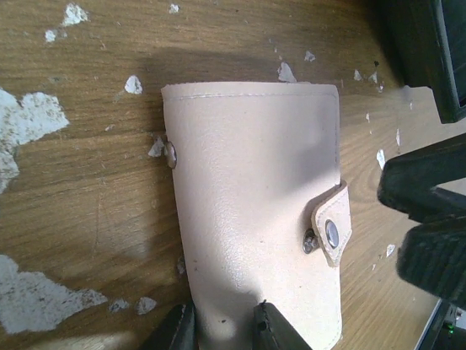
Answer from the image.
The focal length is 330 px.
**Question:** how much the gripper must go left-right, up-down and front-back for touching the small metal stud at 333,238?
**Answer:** 3.8 cm to the right, 1.4 cm up and 2.5 cm forward to get there.

